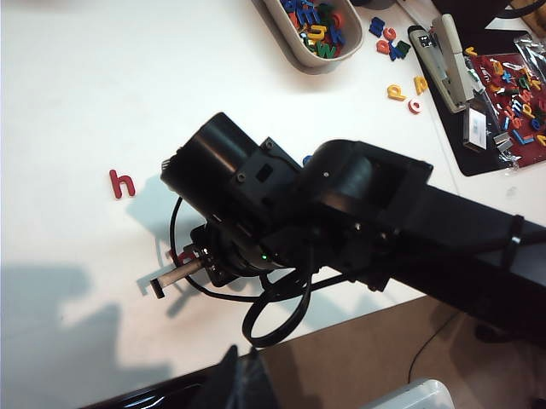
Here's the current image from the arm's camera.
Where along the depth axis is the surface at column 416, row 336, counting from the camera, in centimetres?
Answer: Around 143.7 centimetres.
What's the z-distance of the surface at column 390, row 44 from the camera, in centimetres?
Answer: Around 65.6 centimetres.
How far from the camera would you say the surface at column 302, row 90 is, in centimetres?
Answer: Around 56.0 centimetres.
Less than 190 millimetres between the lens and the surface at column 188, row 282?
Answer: No.
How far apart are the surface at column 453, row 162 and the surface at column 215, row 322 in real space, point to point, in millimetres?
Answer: Around 465 millimetres.
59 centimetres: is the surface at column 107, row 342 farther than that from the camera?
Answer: No.
